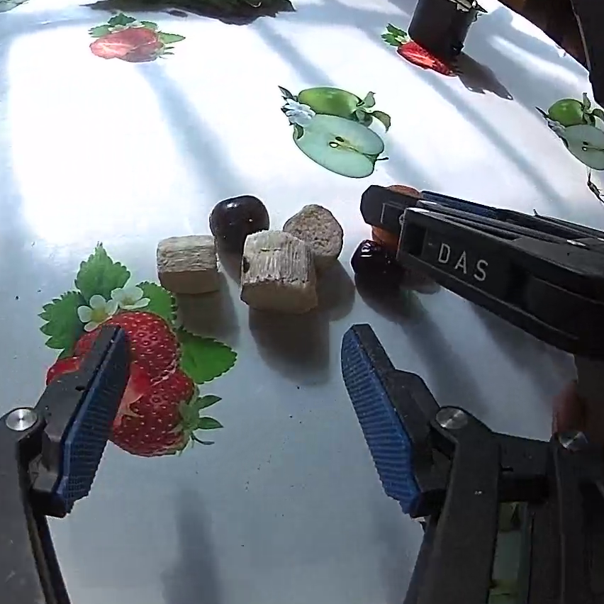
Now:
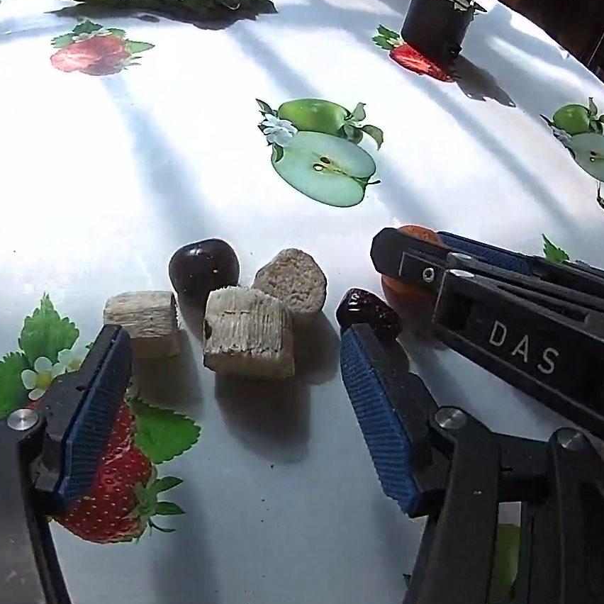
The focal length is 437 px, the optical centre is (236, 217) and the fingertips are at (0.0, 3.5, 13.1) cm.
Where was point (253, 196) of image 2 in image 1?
[278, 164]
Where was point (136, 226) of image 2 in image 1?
[175, 187]
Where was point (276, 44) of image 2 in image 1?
[295, 39]
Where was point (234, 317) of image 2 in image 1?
[268, 253]
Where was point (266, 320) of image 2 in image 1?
[294, 257]
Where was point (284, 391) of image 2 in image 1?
[308, 323]
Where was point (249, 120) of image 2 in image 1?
[273, 103]
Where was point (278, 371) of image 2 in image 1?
[303, 302]
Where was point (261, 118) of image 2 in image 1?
[283, 102]
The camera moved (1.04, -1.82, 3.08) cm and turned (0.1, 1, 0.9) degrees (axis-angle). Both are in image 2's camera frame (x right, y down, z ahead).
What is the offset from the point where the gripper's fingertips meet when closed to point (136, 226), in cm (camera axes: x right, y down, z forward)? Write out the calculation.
In image 1: (175, 187)
Lens distortion: small
With the camera's turn undone = (175, 187) rotated by (-0.1, -1, -0.9) degrees = (167, 189)
Parallax in y = 189 - 226 = -37 px
Pixels from centre = 189 - 217 = -28 px
Depth = (focal length × move down - pixels from centre × move ahead) / parallax = (437 × (-1.82) - (-28) × 3.08) / (-37) = (-795.34 - (-86.24)) / (-37) = -709.1 / (-37) = 19.2 cm
Right of the camera = (x - centre x) × depth / focal length = (136 - 236) × 19.2 / 437 = -4.4 cm
Down from the camera = (y - centre y) × depth / focal length = (226 - 217) × 19.2 / 437 = 0.4 cm
Offset = (right, down, depth) - fingertips = (-4.4, 0.4, 19.2) - (0.0, 3.5, 13.1) = (-4.4, -3.1, 6.1) cm
Would the fingertips close on that exact spot? no
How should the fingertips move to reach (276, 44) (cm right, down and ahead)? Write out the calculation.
In image 1: (295, 39)
Lens distortion: too large to triangulate
Depth ≈ 31.7 cm
Right of the camera ≈ 3.1 cm
Down from the camera ≈ -13.4 cm
Offset = (right, down, depth) - fingertips = (3.1, -13.4, 31.7) - (0.0, 3.5, 13.1) = (3.1, -16.9, 18.6) cm
Would the fingertips close on that exact spot? no
